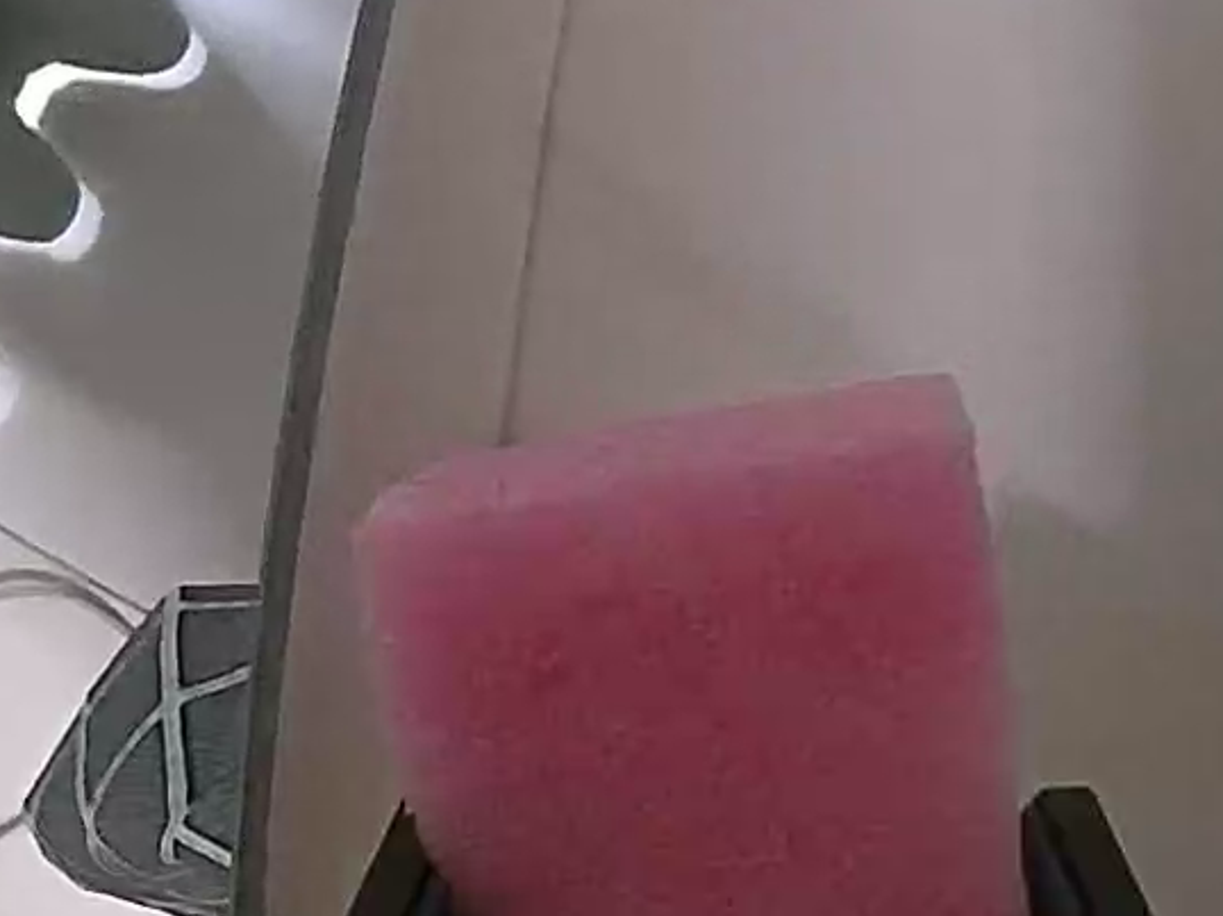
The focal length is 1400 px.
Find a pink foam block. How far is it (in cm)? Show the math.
Location: (685, 673)
Opposite edges: (445, 878), (1014, 781)
Apparent span = √((1014 − 445)² + (878 − 781)²) = 577 px
Physical span ≈ 4.2 cm
Distance from the camera = focal length × physical span ÷ apparent span = 1400 × 4.2 ÷ 577 = 10.2 cm
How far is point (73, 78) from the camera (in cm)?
83.5
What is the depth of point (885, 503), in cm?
9.5
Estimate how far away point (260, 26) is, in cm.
83.8
